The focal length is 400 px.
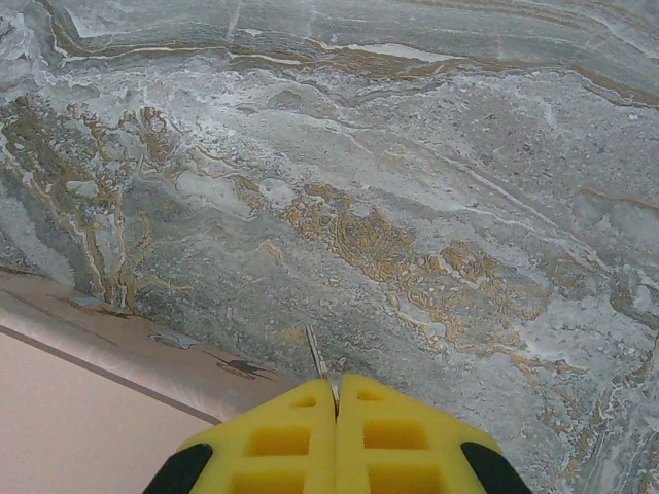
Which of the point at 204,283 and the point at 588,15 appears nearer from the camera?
the point at 204,283

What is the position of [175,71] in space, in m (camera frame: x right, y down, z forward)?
(-0.079, -0.089, 0.202)

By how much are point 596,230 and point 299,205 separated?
0.444 ft

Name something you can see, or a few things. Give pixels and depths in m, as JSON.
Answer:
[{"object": "thin key blade", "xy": [317, 360], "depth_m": 0.170}]

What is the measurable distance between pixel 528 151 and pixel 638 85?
6.6 centimetres

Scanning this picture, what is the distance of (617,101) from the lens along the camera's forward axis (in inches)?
7.56

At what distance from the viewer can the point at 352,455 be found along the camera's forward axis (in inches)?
2.39

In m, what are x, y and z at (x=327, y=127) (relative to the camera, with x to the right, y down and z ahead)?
(-0.001, -0.058, 0.194)

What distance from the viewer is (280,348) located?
17.4 centimetres

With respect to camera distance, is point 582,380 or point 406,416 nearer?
point 406,416

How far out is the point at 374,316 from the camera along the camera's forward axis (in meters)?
0.175

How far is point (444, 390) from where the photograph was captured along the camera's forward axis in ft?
0.552

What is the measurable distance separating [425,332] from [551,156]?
0.102 meters

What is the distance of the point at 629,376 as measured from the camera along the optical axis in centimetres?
16.7

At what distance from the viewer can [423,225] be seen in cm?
18.3

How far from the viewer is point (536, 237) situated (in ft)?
0.590

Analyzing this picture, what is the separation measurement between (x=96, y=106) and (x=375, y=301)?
168 millimetres
